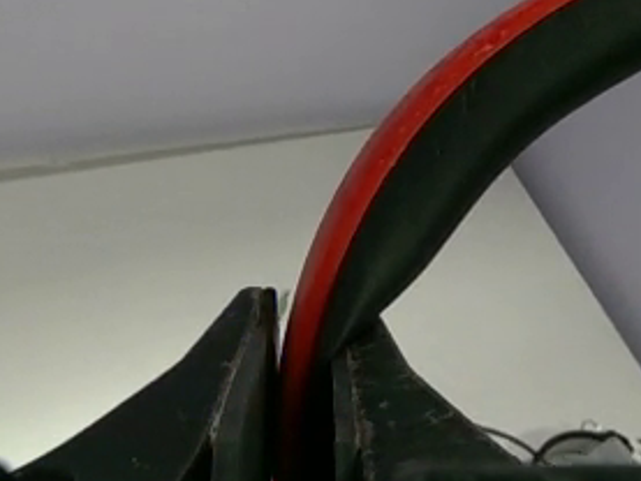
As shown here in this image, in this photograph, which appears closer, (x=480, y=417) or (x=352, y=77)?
(x=480, y=417)

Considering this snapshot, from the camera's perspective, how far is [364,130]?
100.9cm

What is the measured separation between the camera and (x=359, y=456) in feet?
0.26

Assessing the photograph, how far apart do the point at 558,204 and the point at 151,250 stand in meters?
0.51

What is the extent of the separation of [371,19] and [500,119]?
0.74m

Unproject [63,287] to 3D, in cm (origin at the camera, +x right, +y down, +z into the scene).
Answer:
(-20.4, 3.7, 72.8)

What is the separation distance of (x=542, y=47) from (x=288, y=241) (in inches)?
29.34

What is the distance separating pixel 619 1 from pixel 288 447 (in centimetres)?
7.4

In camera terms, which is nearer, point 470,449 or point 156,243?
point 470,449

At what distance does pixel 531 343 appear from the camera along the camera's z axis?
0.93 meters

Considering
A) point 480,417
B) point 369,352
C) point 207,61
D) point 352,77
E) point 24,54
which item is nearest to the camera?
point 369,352

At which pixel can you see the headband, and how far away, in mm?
(521,82), 120 mm

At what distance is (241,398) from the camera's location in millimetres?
96

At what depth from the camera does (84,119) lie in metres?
0.76

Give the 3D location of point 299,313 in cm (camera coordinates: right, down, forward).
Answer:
(-0.3, 0.9, 11.9)

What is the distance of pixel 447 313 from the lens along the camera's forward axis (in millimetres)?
904

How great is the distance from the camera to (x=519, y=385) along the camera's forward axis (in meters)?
0.89

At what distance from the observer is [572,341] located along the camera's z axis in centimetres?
96.7
